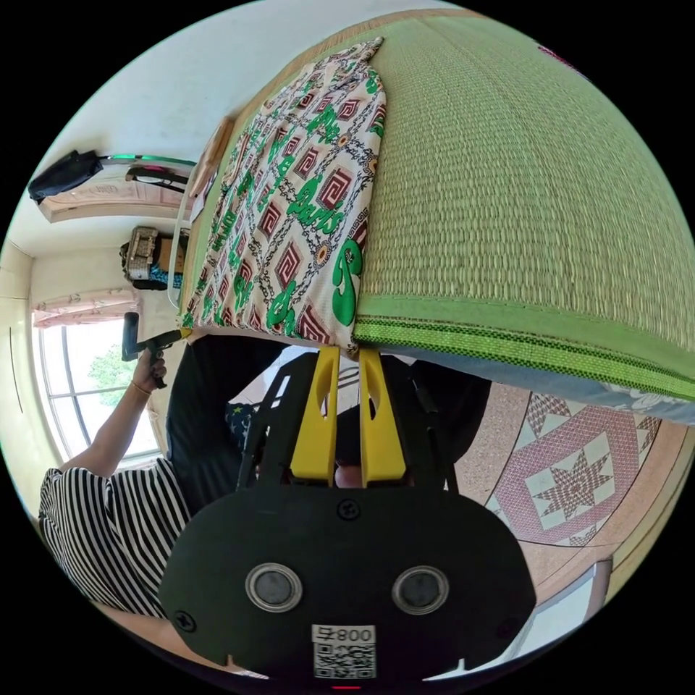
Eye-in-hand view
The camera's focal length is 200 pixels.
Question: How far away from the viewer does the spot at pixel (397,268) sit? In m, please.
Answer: About 0.16 m

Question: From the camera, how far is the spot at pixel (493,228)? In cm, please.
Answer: About 11 cm

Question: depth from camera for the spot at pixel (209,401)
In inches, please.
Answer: About 22 in

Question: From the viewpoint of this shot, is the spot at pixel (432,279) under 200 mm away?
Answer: Yes

